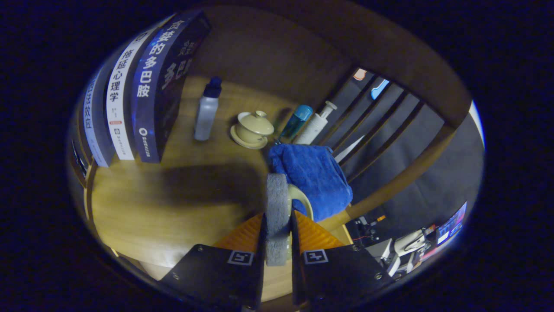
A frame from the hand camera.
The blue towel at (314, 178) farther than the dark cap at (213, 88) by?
Approximately 7.5 centimetres

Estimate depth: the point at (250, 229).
Approximately 10.6 centimetres

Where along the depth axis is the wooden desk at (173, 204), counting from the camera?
Approximately 14.3 centimetres

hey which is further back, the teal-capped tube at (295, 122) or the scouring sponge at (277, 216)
The teal-capped tube

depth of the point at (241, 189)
Approximately 22.2 centimetres

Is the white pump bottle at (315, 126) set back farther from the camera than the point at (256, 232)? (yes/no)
Yes

